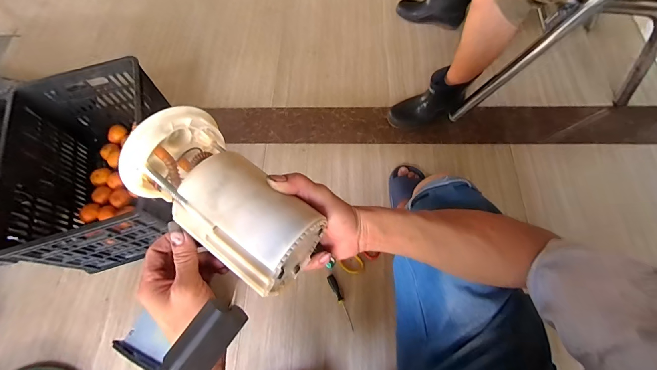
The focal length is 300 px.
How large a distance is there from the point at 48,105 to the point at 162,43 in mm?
514

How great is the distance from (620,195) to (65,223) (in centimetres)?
156.3

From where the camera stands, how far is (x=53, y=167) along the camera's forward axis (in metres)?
0.854

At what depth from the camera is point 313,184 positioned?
0.316 m

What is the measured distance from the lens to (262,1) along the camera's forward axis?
1287 mm

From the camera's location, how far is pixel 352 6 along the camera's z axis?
1.244 m

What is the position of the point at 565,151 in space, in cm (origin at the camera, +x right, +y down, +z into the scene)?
(73.2, -10.4, 94.0)

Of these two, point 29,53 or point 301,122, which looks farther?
point 29,53

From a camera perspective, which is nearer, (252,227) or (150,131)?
(252,227)

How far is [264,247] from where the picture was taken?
0.266 meters

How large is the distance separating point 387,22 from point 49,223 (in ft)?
4.200

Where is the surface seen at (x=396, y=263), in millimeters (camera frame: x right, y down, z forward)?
(110, 125, 491)

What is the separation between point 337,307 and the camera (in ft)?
2.606

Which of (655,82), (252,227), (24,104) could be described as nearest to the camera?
(252,227)

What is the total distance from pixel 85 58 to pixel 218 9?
572 millimetres

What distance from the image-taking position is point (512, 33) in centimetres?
69.3

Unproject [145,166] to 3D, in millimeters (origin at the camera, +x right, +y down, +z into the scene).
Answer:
(-187, -19, 311)

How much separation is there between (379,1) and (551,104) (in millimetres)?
763

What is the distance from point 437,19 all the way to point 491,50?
0.510m

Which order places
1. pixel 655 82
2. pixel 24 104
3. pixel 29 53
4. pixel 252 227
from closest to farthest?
1. pixel 252 227
2. pixel 24 104
3. pixel 655 82
4. pixel 29 53

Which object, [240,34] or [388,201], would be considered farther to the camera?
[240,34]

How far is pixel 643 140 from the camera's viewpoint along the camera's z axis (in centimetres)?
99.0

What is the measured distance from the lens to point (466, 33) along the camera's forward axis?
73.2cm
